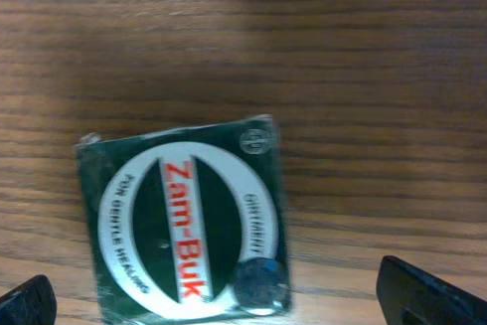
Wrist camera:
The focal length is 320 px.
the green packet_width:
60 mm
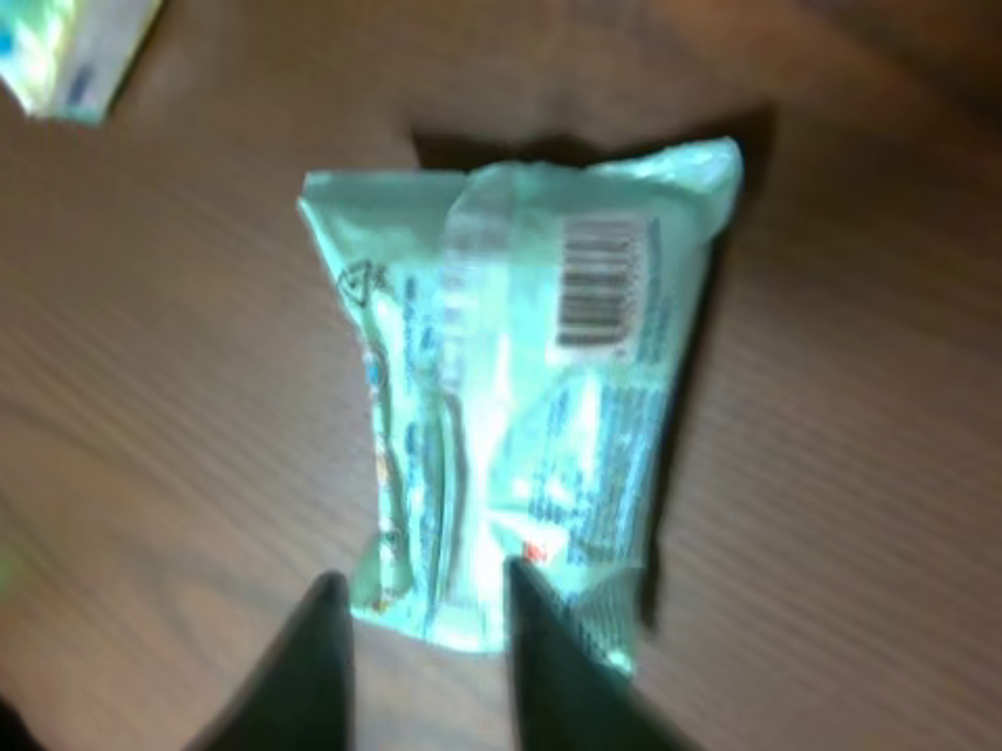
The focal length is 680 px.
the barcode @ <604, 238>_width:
14 mm
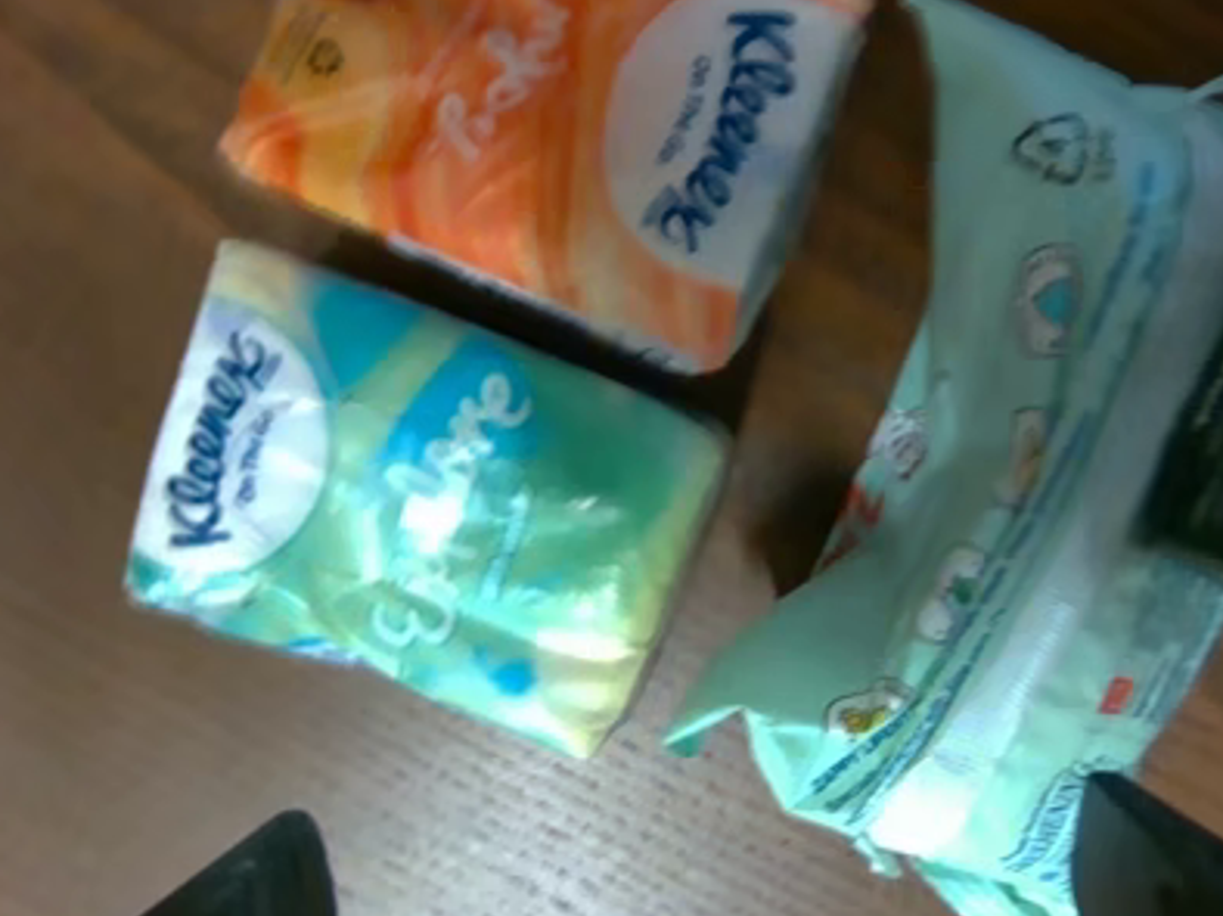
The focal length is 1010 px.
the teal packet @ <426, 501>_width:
48 mm
